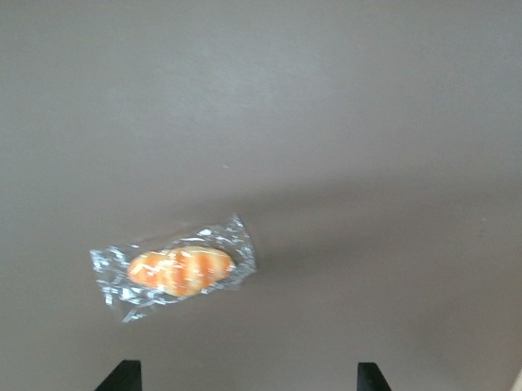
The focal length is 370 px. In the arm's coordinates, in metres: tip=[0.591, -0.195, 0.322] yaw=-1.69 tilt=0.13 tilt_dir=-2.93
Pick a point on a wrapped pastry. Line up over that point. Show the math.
Wrapped pastry: at (179, 270)
Going straight down, the gripper lands at: (252, 202)
Offset right in the picture ≈ -0.091 m
Offset up in the picture ≈ -0.074 m
Picture right, in the arm's axes = (cos(yaw), sin(yaw)) = (cos(-1.69), sin(-1.69)) = (-0.119, -0.993)
Picture up, in the arm's axes = (-sin(yaw), cos(yaw)) = (0.993, -0.119)
Move = offset right × picture right + offset up × picture up = -0.091 × (-0.119, -0.993) + (-0.074) × (0.993, -0.119) = (-0.063, 0.099) m
Goal = tip + move = (0.591, -0.195) + (-0.063, 0.099) = (0.528, -0.096) m
Length of the move = √((-0.063)² + 0.099²) = 0.117 m
Lined up before moving (within 0.02 m)? 0.117 ≥ 0.02, so no
